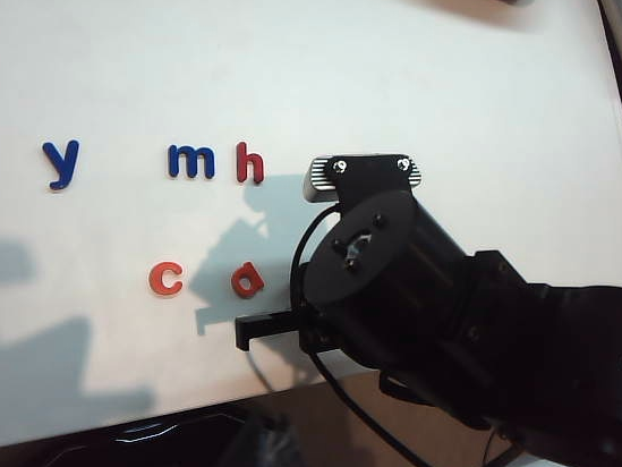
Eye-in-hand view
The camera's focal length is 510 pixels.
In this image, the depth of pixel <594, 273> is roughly 22 inches.
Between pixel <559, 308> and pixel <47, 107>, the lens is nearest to pixel <559, 308>.
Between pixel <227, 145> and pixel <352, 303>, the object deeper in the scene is pixel <227, 145>.
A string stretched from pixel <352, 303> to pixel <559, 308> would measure 3 inches.
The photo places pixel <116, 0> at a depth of 15 inches.
